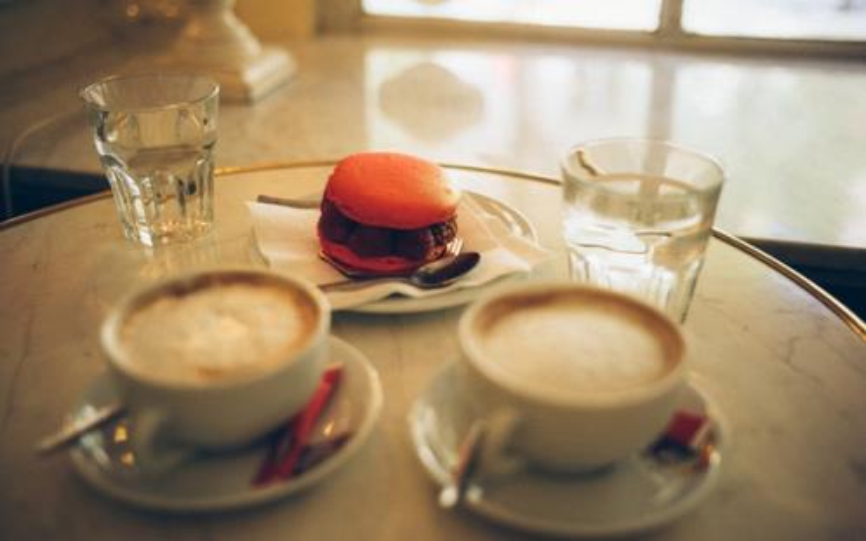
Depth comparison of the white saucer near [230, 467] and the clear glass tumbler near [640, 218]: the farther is the clear glass tumbler.
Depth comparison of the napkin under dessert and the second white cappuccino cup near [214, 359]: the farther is the napkin under dessert.
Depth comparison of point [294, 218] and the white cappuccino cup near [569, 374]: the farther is point [294, 218].
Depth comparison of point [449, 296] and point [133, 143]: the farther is point [133, 143].
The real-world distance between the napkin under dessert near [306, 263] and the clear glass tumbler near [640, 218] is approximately 186 millimetres.
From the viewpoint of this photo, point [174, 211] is 847 millimetres away.
